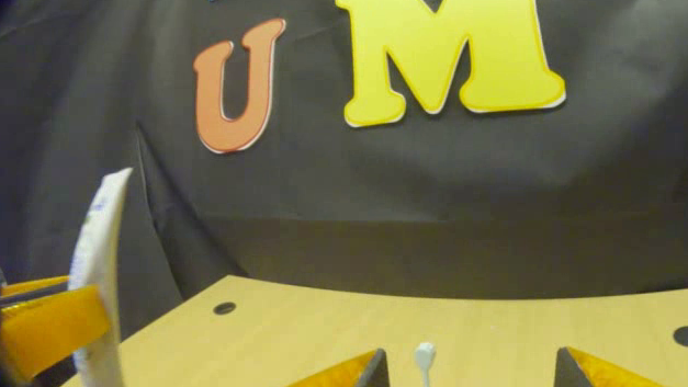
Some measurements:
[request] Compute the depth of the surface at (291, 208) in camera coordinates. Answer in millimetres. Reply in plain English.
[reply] Close to 672 mm.
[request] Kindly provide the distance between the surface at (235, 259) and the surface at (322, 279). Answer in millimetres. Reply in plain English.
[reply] I get 262 mm.
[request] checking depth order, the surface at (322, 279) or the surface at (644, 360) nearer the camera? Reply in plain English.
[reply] Should be the surface at (644, 360).
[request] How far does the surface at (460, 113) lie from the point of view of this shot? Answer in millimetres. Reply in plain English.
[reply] Roughly 465 mm from the viewpoint.
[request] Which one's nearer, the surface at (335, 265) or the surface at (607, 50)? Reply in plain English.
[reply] The surface at (607, 50), I think.
